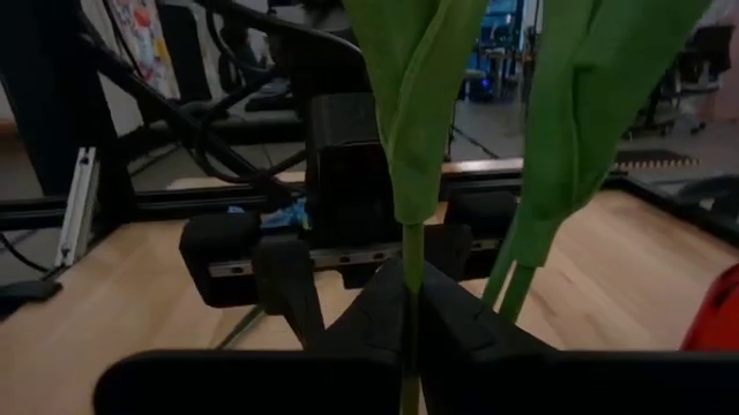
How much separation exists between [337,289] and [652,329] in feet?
0.857

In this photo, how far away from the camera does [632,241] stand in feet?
1.361

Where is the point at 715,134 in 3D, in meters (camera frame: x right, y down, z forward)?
(3.434, -0.750, 3.730)

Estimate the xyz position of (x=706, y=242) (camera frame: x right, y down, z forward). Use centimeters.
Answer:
(36.4, 3.7, 40.6)

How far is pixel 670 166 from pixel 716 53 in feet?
5.578

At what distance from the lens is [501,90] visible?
17.411 ft

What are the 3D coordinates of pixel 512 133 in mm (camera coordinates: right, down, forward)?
(1544, -845, 4171)

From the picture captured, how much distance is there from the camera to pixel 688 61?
144.82 inches

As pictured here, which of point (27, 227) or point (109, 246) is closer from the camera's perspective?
point (109, 246)

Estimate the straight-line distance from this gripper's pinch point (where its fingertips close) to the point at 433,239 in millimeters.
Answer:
96

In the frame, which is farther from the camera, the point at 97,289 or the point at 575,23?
the point at 97,289

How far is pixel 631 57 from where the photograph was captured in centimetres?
7.2

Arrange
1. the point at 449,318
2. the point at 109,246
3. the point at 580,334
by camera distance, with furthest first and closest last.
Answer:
the point at 109,246 → the point at 580,334 → the point at 449,318

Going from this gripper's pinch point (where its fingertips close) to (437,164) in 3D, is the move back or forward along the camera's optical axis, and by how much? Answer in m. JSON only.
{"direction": "back", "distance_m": 0.024}

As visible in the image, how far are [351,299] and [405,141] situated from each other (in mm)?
278

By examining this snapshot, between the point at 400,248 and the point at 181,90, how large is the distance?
191.41 inches

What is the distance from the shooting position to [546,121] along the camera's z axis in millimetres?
83

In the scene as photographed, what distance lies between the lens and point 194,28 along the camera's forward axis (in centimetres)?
448.2

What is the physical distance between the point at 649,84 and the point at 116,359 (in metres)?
0.354

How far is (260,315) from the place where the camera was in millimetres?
324

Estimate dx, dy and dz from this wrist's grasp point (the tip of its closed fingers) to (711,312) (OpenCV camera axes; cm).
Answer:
(19.3, 4.4, 11.4)

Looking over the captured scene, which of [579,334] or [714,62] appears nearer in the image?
[579,334]

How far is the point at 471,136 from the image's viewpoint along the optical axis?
13.593 ft

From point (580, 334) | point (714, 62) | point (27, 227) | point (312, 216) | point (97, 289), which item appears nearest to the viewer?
point (312, 216)

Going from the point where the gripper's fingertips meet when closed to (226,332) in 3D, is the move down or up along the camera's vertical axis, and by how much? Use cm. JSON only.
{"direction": "down", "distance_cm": 8.3}

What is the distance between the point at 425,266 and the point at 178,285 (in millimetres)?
349

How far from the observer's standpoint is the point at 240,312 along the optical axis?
32.8 centimetres
